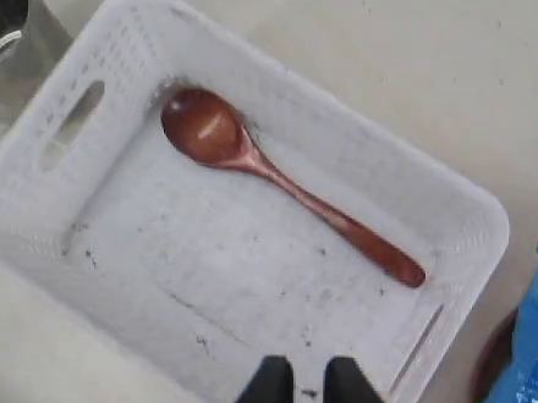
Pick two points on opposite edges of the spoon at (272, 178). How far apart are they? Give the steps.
Physical size ≈ 17.7 cm
Edge pixels: (168, 100), (416, 286)
Apparent size = √((416 - 168)² + (286 - 100)²) = 310 px
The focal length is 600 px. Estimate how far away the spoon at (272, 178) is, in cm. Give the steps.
Distance from the camera = focal length × physical size / apparent size = 600 × 17.7 / 310 = 34.3 cm
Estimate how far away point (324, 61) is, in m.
0.372
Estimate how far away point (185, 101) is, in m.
0.347
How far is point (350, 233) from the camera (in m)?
0.344
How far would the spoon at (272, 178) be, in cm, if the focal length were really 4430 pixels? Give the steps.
Distance from the camera = focal length × physical size / apparent size = 4430 × 17.7 / 310 = 252.9 cm
